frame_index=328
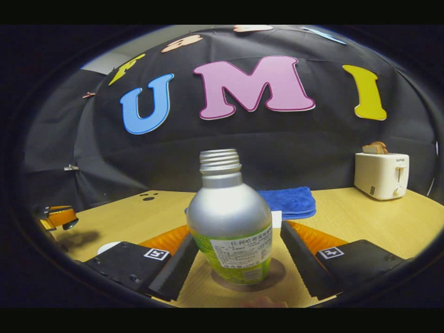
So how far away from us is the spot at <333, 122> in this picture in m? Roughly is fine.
0.34 meters
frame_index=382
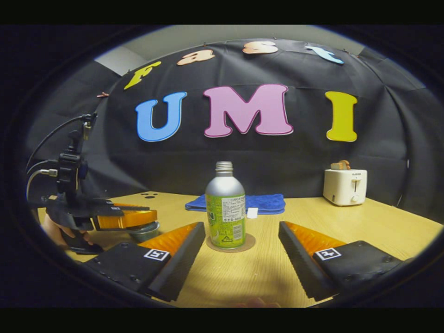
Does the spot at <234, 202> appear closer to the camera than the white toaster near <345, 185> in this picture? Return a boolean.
true
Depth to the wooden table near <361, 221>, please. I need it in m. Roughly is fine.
0.22 meters
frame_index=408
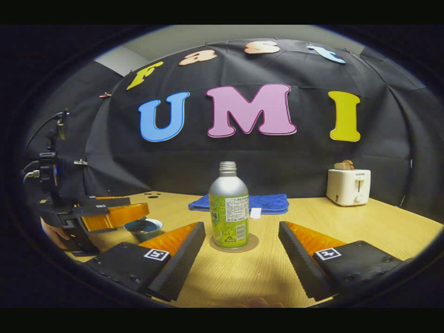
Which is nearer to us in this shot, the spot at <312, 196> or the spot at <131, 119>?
the spot at <312, 196>
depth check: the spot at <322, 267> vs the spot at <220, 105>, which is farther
the spot at <220, 105>
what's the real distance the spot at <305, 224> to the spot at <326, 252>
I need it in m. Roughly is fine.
0.30 meters
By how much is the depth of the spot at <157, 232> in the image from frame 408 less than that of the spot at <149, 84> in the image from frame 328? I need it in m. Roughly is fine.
0.22 meters
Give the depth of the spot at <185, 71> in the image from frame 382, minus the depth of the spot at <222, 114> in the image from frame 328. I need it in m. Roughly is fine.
0.16 meters
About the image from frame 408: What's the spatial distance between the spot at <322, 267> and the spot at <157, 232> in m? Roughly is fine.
0.29 meters
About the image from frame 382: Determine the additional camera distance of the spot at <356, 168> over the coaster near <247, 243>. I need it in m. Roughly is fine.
0.18 meters
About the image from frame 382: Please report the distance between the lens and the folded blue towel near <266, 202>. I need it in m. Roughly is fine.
0.48 meters
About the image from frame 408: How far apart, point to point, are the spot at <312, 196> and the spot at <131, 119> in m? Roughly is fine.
1.03 meters
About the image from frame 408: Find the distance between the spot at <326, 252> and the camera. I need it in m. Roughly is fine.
0.06 meters
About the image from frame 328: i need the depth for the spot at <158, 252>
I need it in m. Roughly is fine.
0.08 meters
